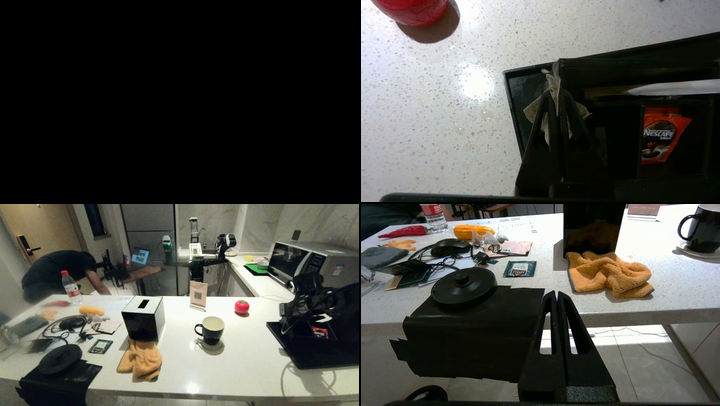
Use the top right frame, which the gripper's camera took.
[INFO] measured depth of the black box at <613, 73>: 154 mm.
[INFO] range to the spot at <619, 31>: 266 mm.
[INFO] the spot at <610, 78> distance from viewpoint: 161 mm.
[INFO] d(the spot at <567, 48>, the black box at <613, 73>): 107 mm.
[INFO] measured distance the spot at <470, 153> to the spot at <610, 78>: 172 mm.
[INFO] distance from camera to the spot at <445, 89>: 215 mm.
